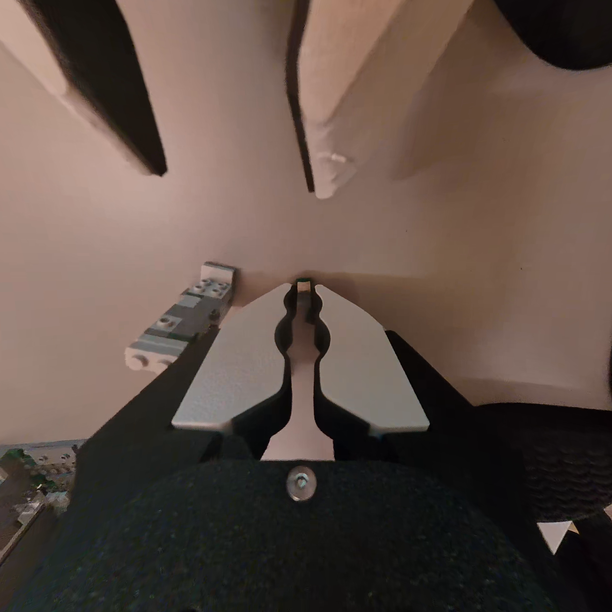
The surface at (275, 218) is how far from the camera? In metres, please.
0.129
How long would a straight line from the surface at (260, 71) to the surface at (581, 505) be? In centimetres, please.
38.6
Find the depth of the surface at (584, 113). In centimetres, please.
11.2
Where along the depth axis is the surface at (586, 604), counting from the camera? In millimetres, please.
740
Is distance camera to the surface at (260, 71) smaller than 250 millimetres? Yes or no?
Yes
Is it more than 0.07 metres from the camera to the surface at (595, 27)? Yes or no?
Yes
